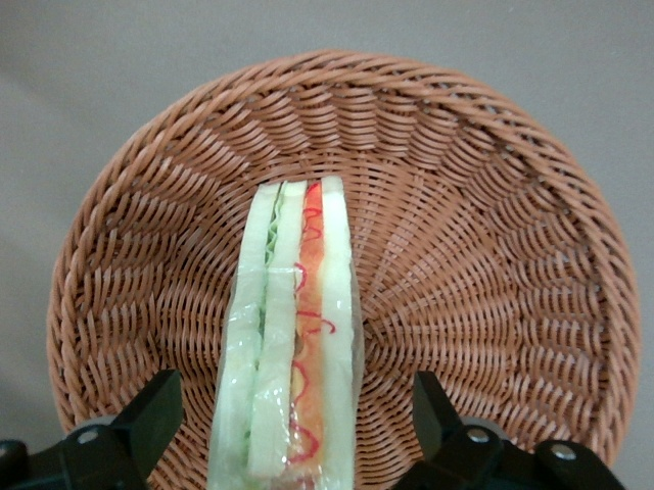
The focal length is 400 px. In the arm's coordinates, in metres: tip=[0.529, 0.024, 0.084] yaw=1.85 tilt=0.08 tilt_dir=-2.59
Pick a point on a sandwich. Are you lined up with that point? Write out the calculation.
Sandwich: pixel (296, 337)
Spot straight below the gripper: (300, 377)
Error right in the image: about -0.001 m
Error up in the image: about 0.020 m
Image right, in the arm's axes = (cos(yaw), sin(yaw)) = (cos(1.85), sin(1.85)) = (-0.276, 0.961)
Image up, in the arm's axes = (-sin(yaw), cos(yaw)) = (-0.961, -0.276)
Move = error right * image right + error up * image up = -0.001 * (-0.276, 0.961) + 0.020 * (-0.961, -0.276) = (-0.019, -0.006) m
New position = tip + move = (0.529, 0.024) + (-0.019, -0.006) = (0.510, 0.018) m
Distance to move = sqrt((-0.019)^2 + (-0.006)^2) = 0.01992 m
Lined up (within 0.02 m)? 0.01992 < 0.02, so yes
